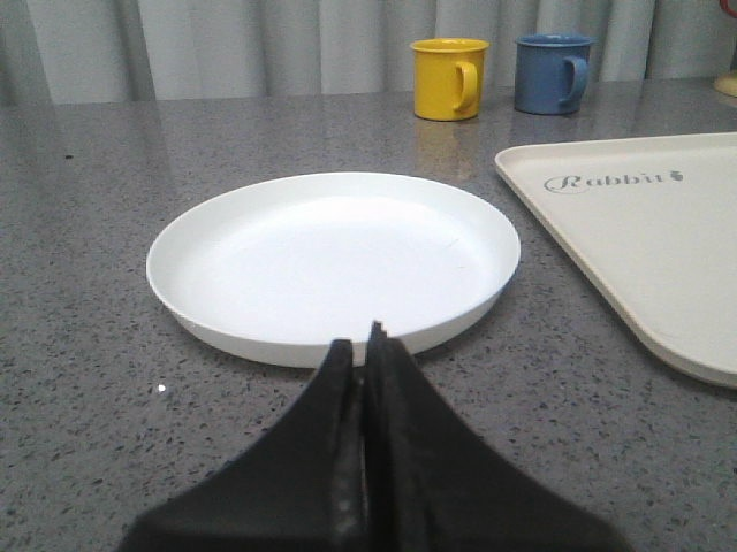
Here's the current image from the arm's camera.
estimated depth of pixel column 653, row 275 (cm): 27.9
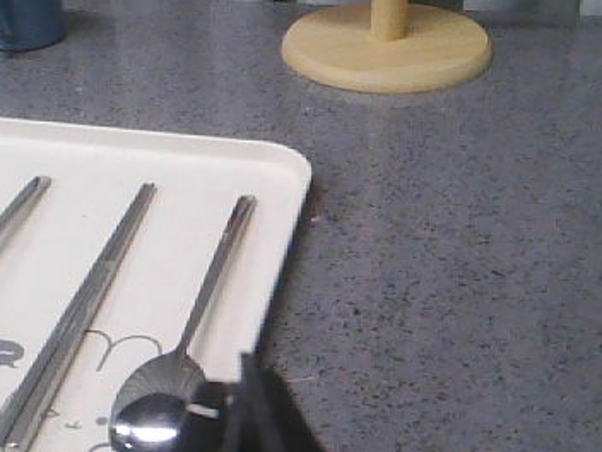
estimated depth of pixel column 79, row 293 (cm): 37.3
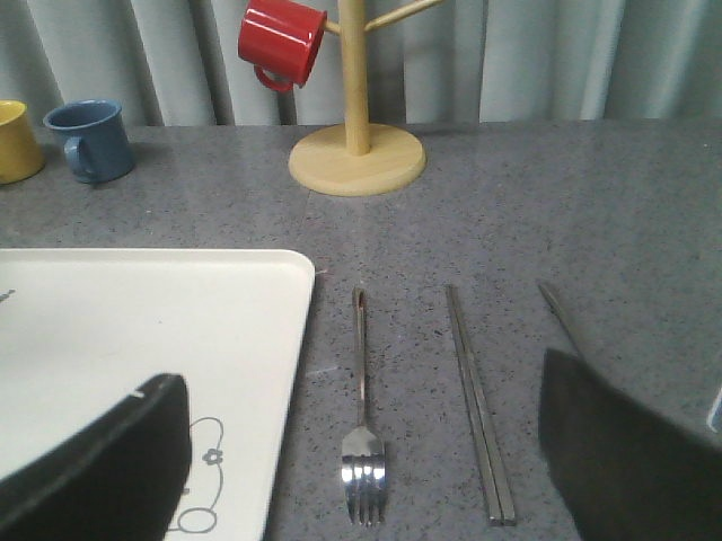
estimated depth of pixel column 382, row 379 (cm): 36.9
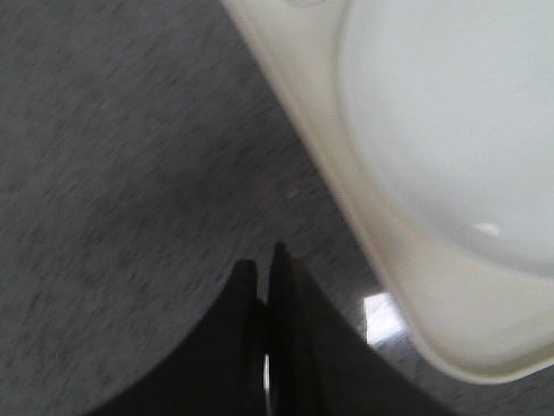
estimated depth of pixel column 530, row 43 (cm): 25.6
